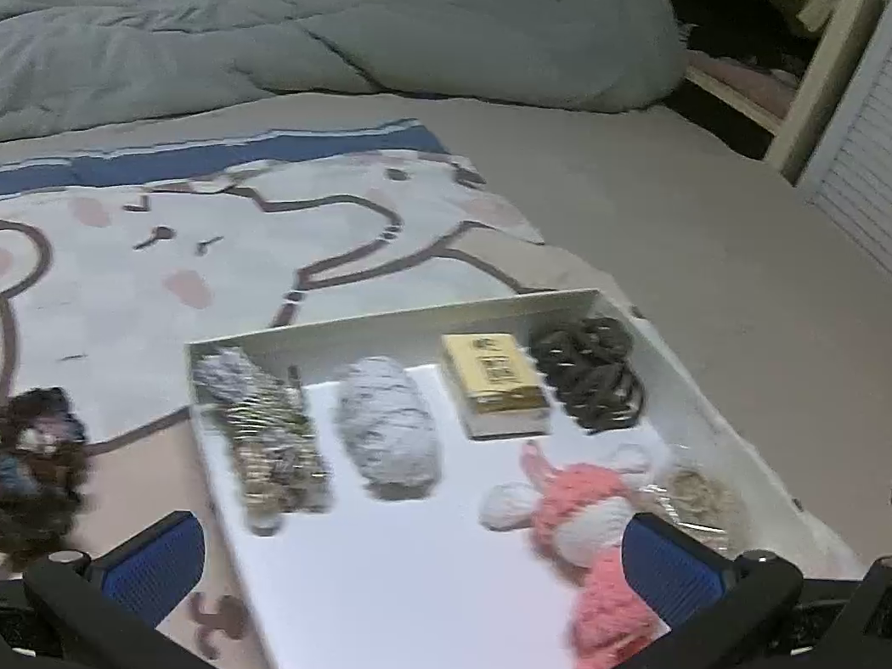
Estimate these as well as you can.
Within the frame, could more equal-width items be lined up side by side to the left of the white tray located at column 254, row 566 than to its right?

no

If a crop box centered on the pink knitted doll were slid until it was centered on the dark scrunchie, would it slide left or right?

left

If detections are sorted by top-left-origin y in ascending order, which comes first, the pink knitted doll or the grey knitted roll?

the grey knitted roll

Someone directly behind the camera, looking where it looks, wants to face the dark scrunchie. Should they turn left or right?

left

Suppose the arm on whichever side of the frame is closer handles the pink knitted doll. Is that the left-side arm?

no

